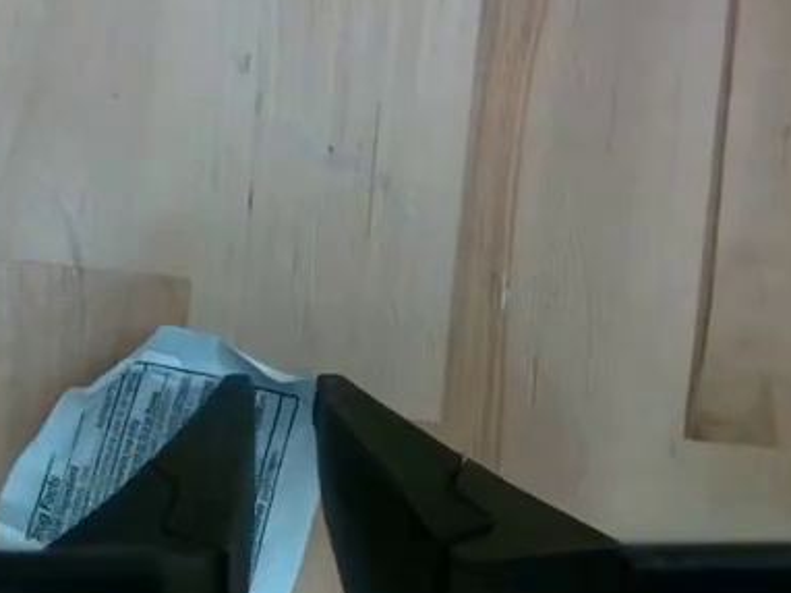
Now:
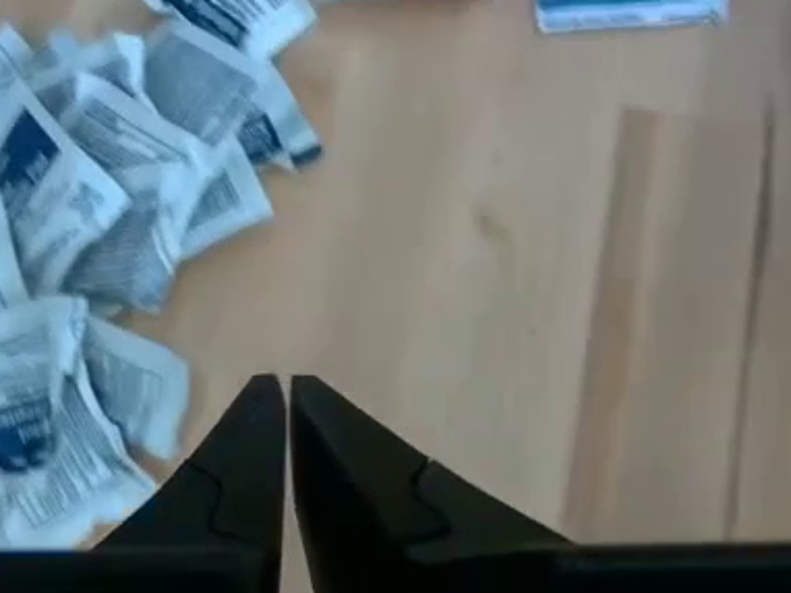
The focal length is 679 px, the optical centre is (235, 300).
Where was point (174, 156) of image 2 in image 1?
out of view
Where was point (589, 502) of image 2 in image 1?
[498, 222]
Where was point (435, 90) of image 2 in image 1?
out of view
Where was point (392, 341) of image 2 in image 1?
out of view
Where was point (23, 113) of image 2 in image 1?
out of view
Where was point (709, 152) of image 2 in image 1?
out of view
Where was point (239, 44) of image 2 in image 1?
out of view
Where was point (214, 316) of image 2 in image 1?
out of view
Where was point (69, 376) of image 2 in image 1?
out of view
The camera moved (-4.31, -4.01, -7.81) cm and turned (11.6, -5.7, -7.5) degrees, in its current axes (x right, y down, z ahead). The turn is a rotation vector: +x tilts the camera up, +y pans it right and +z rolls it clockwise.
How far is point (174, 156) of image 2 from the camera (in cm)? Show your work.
Match in image 1: out of view, so can't triangulate
Depth ≈ 18.2 cm
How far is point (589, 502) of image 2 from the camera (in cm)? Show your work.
Match in image 1: (498, 222)
Lens distortion: small
Without the rotation = (498, 222) rotated by (-11.6, 5.7, 7.5) degrees = (579, 401)
Parallax in y = 401 − 502 = -101 px
Pixels from centre = 401 − 300 = 101 px
Depth = (focal length × move down − pixels from centre × move ahead) / parallax = (679 × (-4.01) − 101 × (-7.81)) / (-101) = (-2722.79 − (-788.81)) / (-101) = -1933.98 / (-101) = 19.1 cm
